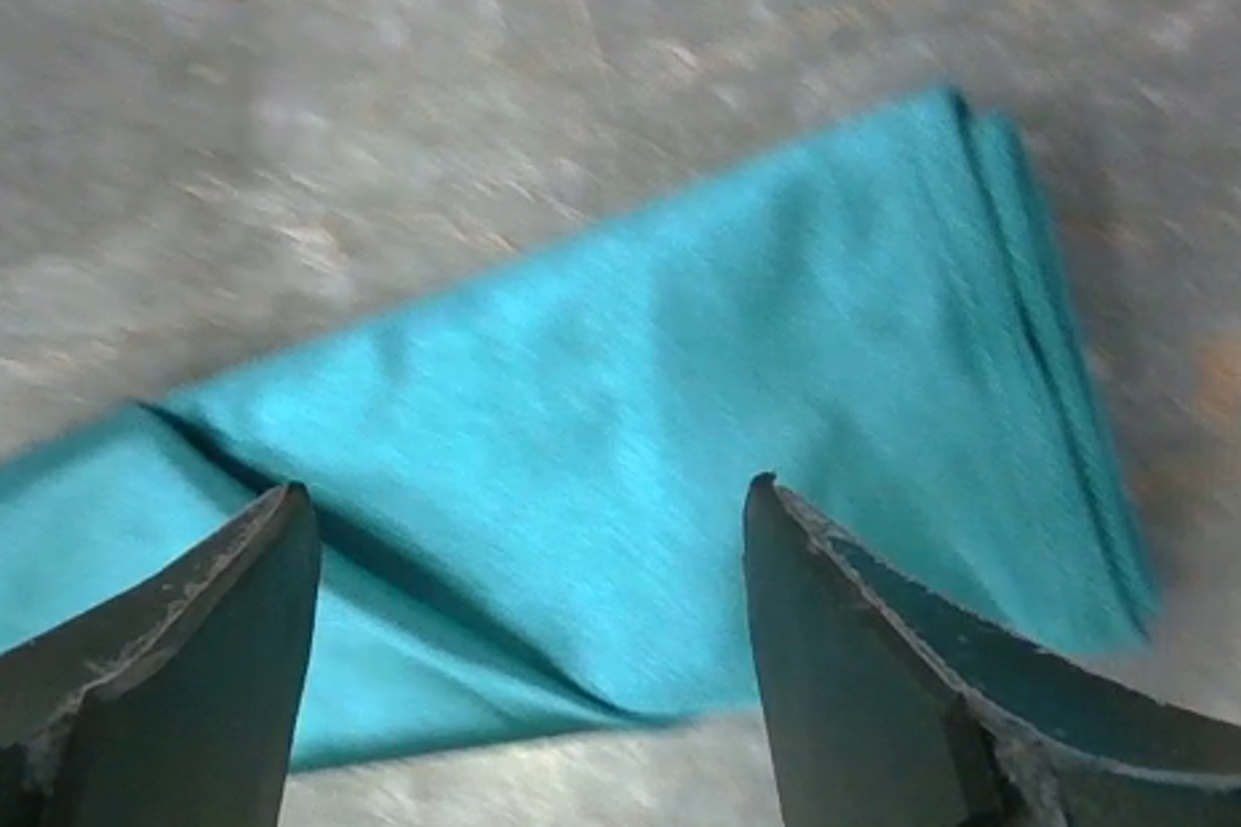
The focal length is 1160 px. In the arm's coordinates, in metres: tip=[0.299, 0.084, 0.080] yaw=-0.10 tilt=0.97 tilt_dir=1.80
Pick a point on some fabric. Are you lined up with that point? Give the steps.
Fabric: pixel (809, 324)
Going straight down, the gripper lands at: (683, 477)
Offset right in the image ≈ 0.023 m
Offset up in the image ≈ 0.027 m
Image right, in the arm's axes = (cos(yaw), sin(yaw)) = (cos(-0.10), sin(-0.10)) = (0.995, -0.100)
Image up, in the arm's axes = (-sin(yaw), cos(yaw)) = (0.100, 0.995)
Move = offset right × image right + offset up × image up = 0.023 × (0.995, -0.100) + 0.027 × (0.100, 0.995) = (0.026, 0.025) m
Goal = tip + move = (0.299, 0.084) + (0.026, 0.025) = (0.325, 0.109) m
Distance to move = √(0.026² + 0.025²) = 0.036 m
Lined up (within 0.02 m)? 0.036 ≥ 0.02, so no
